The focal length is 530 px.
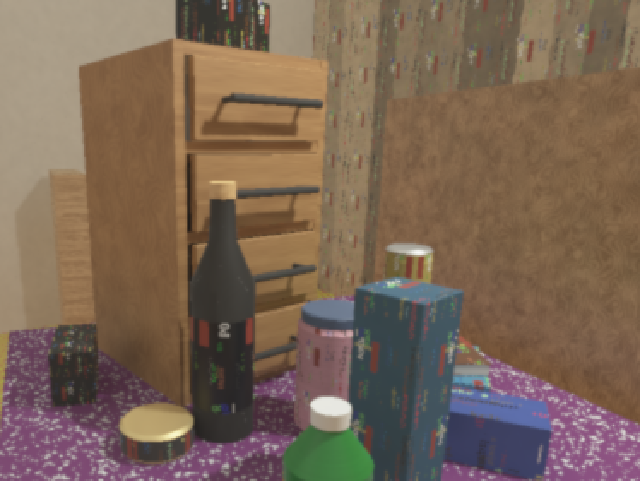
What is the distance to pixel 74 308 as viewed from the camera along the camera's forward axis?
96.20 inches

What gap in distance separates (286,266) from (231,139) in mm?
200

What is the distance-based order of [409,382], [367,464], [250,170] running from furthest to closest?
[250,170], [409,382], [367,464]

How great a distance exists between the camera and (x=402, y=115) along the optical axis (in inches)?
47.74

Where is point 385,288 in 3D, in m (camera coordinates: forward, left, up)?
(0.502, -0.058, -0.045)

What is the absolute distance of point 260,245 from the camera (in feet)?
2.390

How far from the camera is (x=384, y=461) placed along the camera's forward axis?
0.497 m

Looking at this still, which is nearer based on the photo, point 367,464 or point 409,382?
point 367,464

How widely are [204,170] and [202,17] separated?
0.194 metres

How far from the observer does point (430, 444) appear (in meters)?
0.507

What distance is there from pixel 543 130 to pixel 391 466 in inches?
24.90

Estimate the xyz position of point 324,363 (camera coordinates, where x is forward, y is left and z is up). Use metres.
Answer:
(0.610, -0.004, -0.142)

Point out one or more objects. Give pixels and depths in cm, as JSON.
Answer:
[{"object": "box", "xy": [74, 365], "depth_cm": 65.2}]

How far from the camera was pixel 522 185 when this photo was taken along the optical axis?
3.131 ft

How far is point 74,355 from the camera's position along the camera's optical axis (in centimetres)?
65.0

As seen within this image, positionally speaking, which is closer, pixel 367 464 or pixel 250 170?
pixel 367 464

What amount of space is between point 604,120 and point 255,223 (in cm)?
51.0

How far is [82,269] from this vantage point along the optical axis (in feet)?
8.000
